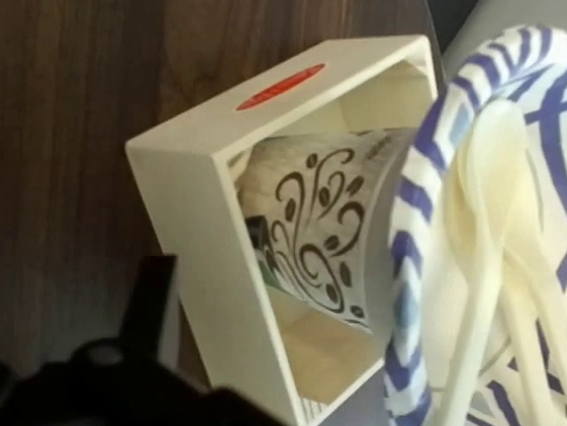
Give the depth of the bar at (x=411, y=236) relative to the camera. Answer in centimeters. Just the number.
not in frame
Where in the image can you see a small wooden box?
(x=230, y=281)
